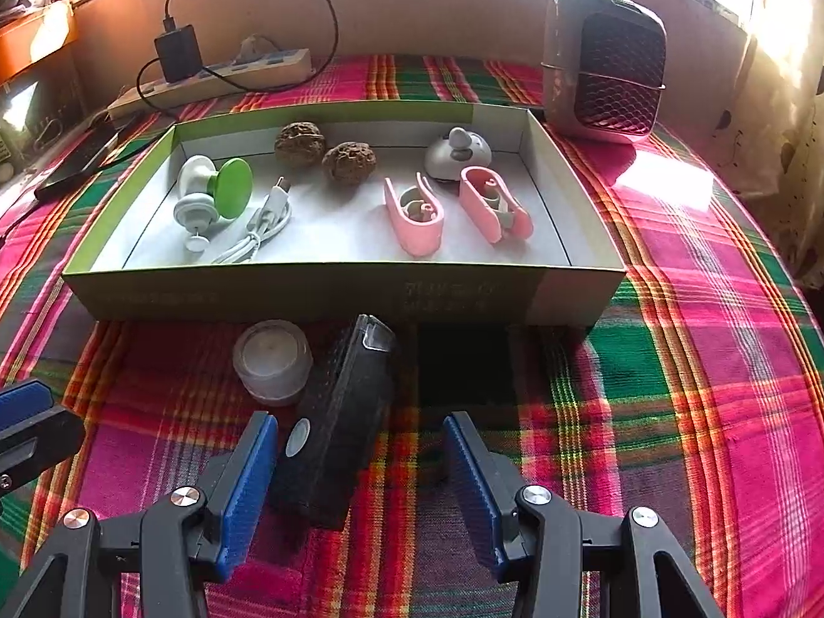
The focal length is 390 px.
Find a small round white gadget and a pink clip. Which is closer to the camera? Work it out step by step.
Small round white gadget: pixel (273, 360), depth ~ 12.7 cm
Pink clip: pixel (485, 199), depth ~ 17.9 cm
Depths: 12.7 < 17.9
Answer: small round white gadget
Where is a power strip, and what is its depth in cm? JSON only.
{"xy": [277, 69], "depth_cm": 33.4}
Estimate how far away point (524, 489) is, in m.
0.075
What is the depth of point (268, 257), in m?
0.181
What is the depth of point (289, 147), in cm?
20.8
